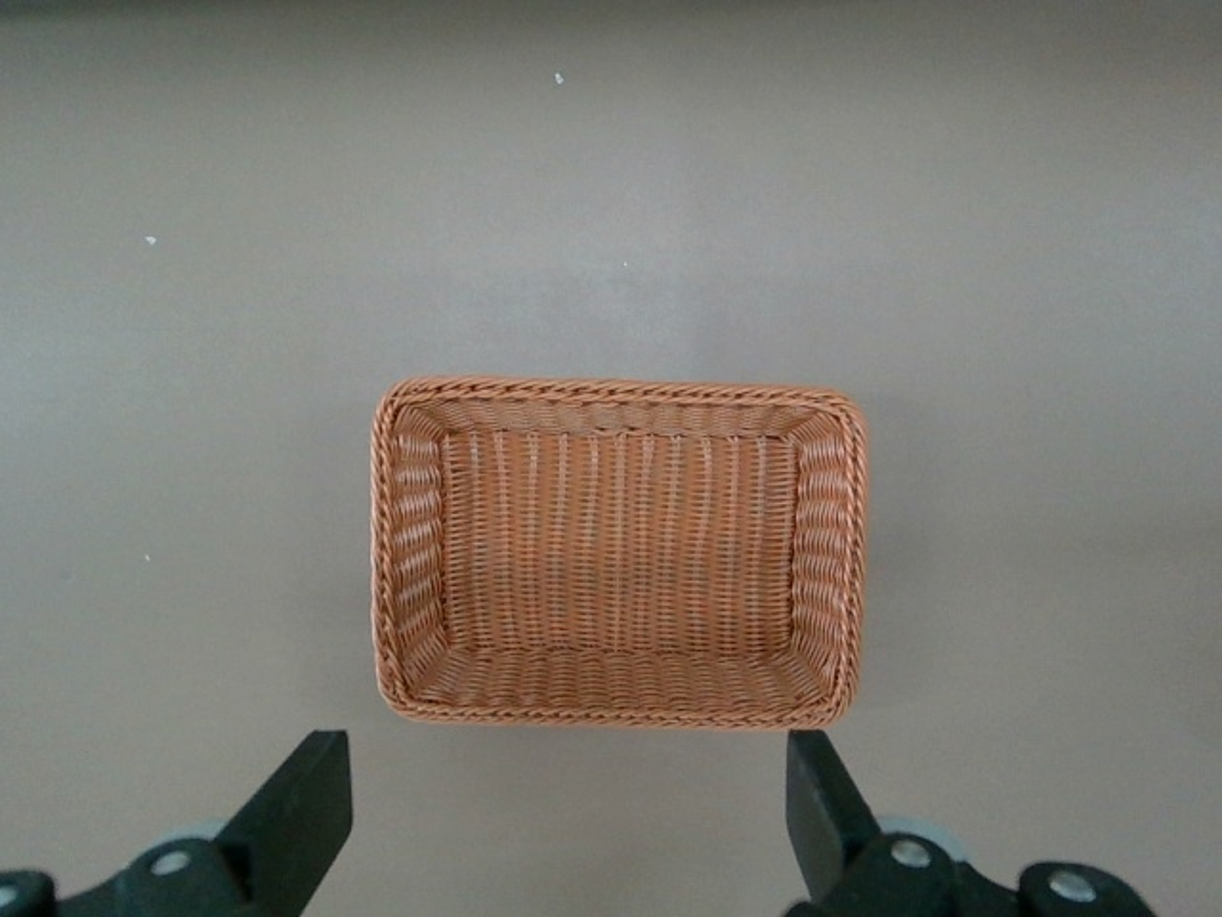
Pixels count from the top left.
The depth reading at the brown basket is 570 mm.
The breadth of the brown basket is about 237 mm.
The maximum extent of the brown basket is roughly 337 mm.
